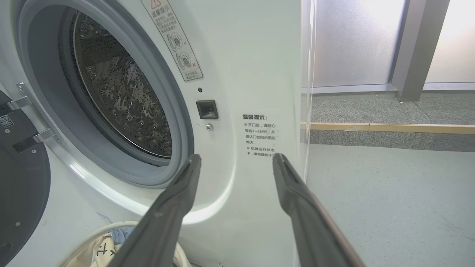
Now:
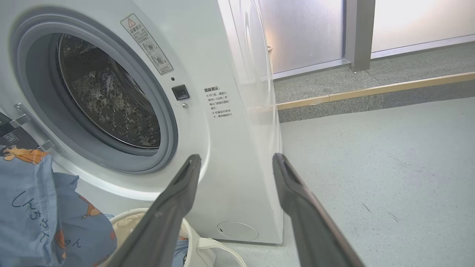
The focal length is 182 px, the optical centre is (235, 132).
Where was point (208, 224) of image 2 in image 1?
[209, 259]
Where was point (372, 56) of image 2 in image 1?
[424, 87]
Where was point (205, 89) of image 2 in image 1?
[243, 116]
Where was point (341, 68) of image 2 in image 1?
[385, 95]
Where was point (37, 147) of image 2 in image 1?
[35, 134]
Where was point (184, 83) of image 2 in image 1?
[214, 99]
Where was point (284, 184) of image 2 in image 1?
on the gripper
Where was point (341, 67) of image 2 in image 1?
[385, 93]
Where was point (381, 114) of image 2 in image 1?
[427, 156]
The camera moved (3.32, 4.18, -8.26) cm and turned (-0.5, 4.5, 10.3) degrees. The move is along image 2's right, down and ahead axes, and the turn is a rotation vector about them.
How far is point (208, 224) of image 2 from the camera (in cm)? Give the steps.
In image 1: (209, 259)
Lens distortion: small
With the camera's turn undone = (209, 259) rotated by (0.5, -4.5, -10.3) degrees = (218, 262)
Parallax in y = 262 - 224 = 38 px
Pixels from centre = 262 - 132 = 130 px
Depth = (focal length × move down - pixels from centre × move ahead) / parallax = (182 × 4.18 - 130 × (-8.26)) / 38 = (760.76 - (-1073.8)) / 38 = 1834.56 / 38 = 48.3 cm
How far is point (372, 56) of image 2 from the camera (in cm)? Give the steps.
In image 1: (424, 87)
Lens distortion: too large to triangulate
Depth by eye ≈ 98.0 cm
